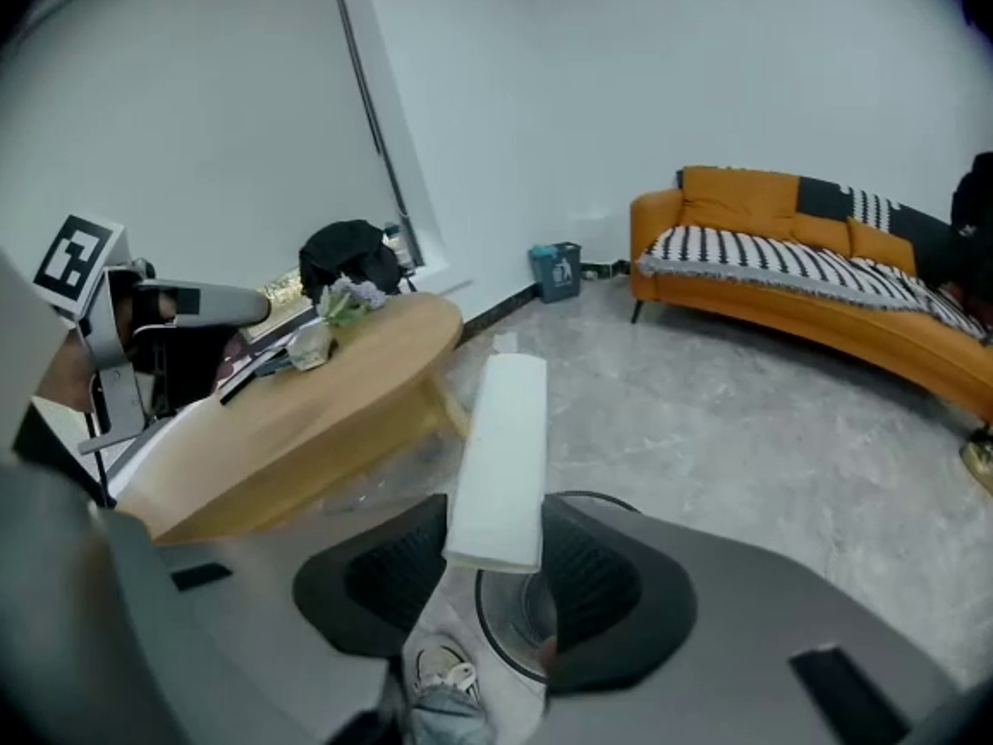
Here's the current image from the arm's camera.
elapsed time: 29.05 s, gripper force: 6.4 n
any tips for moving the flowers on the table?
hold the pot, not the petals

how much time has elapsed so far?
29.05 s have elapsed so far.

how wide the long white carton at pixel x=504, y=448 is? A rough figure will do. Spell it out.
Thirty-three millimetres.

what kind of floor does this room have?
shiny grey marble-look floor

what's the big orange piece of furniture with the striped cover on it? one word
sofa

